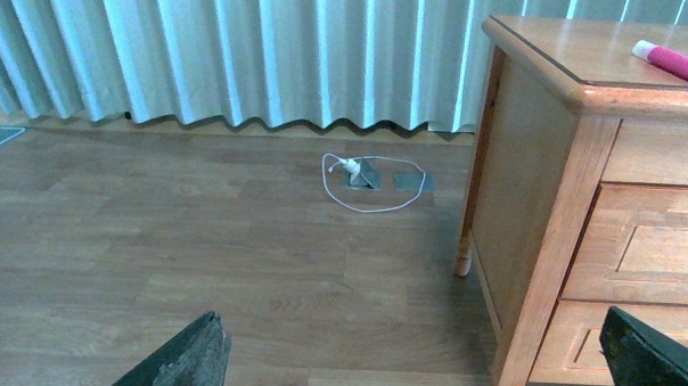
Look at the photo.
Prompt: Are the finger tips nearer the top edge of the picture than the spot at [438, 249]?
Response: no

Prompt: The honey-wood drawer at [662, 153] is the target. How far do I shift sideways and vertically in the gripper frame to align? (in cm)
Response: right by 26.9 cm and down by 7.4 cm

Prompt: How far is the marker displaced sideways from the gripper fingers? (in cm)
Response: right by 27.7 cm

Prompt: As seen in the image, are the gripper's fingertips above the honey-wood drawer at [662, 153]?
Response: no

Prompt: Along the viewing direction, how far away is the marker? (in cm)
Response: 39.9 cm

